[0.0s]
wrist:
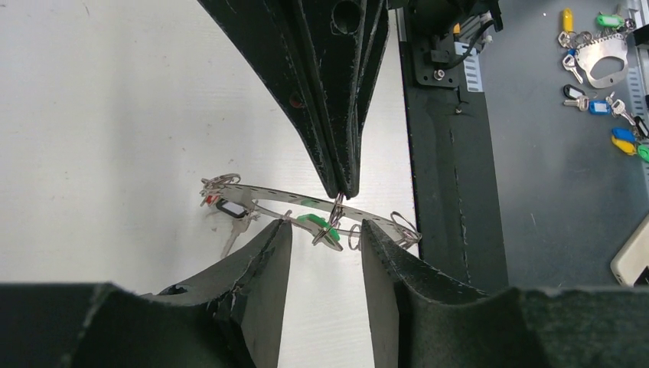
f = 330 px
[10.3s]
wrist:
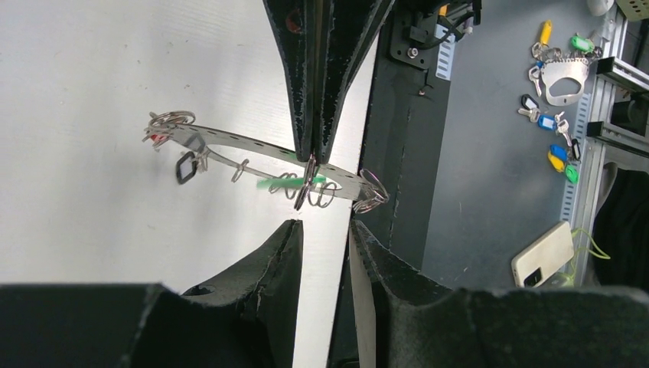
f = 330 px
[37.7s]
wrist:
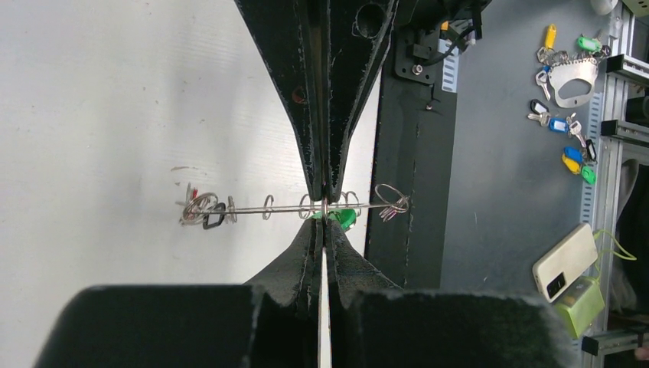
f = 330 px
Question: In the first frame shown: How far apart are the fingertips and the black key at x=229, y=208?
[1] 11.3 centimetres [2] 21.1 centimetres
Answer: [2]

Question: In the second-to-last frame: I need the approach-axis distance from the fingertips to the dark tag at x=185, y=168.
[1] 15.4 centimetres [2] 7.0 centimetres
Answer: [1]

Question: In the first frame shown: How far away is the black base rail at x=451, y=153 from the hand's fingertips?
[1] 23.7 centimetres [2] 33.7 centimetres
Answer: [2]

